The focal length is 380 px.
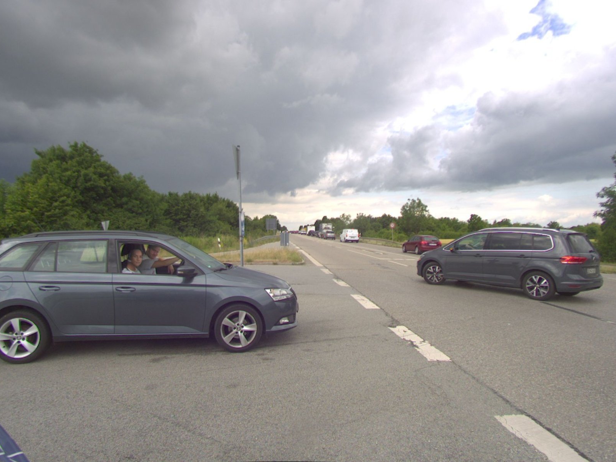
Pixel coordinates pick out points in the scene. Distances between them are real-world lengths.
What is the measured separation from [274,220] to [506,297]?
66578 millimetres

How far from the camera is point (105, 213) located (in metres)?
33.8

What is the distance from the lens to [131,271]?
479cm

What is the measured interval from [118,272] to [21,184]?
37572 millimetres

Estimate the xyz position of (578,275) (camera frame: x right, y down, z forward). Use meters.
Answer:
(5.75, 0.93, 8.50)

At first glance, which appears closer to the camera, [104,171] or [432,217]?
[104,171]

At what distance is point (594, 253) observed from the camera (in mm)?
8533

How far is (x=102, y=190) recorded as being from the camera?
112 ft

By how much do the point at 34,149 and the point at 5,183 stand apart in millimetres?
6879

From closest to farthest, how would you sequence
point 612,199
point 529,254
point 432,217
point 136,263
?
1. point 136,263
2. point 529,254
3. point 612,199
4. point 432,217

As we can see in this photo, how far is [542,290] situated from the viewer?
8.99m

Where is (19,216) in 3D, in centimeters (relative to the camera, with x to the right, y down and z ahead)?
(-2183, -110, 2791)

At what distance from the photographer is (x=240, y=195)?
874cm

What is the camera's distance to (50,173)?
31.5m

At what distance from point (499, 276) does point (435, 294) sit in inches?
72.0

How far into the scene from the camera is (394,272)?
571 inches

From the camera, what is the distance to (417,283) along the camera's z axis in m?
11.5

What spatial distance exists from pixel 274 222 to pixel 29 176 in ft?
148

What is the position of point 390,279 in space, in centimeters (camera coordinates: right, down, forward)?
(257, 148, 1215)

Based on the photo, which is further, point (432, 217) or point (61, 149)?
point (432, 217)

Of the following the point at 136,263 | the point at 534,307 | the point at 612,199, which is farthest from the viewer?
the point at 612,199

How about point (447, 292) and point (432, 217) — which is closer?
point (447, 292)

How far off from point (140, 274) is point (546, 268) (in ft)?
28.1
